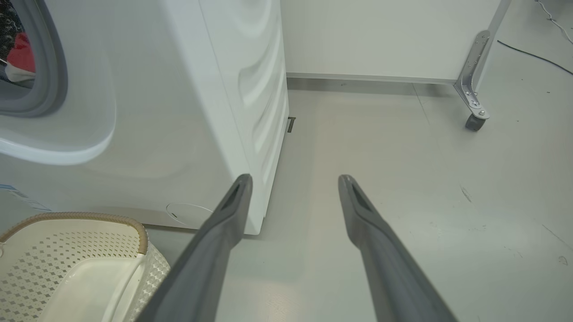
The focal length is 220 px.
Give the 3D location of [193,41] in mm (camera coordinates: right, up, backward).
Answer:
(-77, 100, -181)

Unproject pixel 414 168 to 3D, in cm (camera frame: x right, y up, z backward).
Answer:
(31.8, -1.9, -53.6)

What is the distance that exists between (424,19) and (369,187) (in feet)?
1.606

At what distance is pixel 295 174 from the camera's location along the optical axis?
547mm

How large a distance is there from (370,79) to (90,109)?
2.424ft

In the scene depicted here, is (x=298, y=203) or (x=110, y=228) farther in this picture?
(x=298, y=203)

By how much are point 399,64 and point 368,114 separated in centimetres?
18.1

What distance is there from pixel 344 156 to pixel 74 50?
0.529m

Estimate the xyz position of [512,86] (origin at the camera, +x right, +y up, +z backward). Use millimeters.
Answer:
(835, 274, -763)

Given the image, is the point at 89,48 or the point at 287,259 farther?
the point at 287,259

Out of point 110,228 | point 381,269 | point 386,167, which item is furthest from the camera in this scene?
point 386,167

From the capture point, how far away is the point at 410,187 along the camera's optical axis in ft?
1.632

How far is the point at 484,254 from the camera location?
384 millimetres

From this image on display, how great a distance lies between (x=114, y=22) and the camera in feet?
0.511

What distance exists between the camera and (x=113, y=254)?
0.409m

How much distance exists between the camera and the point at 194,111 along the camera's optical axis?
210 mm

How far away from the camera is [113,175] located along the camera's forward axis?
12.43 inches

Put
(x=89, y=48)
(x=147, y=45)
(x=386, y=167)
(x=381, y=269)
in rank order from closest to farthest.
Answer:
(x=381, y=269) < (x=147, y=45) < (x=89, y=48) < (x=386, y=167)

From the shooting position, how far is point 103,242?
387 millimetres

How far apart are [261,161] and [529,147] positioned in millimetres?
713

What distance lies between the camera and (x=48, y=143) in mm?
310

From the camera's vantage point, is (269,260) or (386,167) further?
(386,167)

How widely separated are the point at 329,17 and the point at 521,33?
1294 mm
